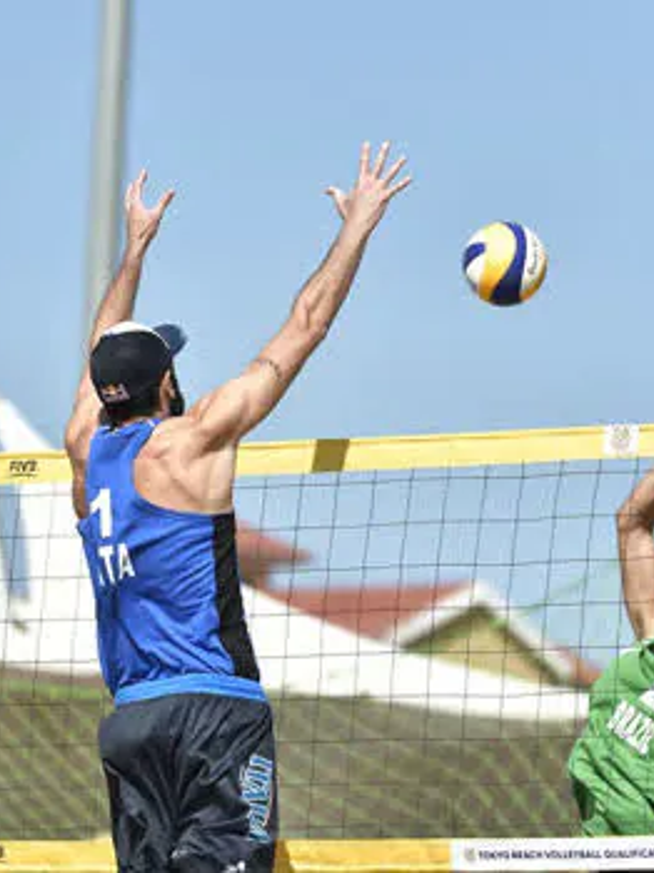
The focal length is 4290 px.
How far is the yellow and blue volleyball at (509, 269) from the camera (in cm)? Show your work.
Edges: (461, 262), (547, 262)
True size ≈ 30.7 cm
Apparent size = 547 − 461 = 86 px
Depth = focal length × true size ÷ apparent size = 4290 × 30.7 ÷ 86 = 1531.4 cm
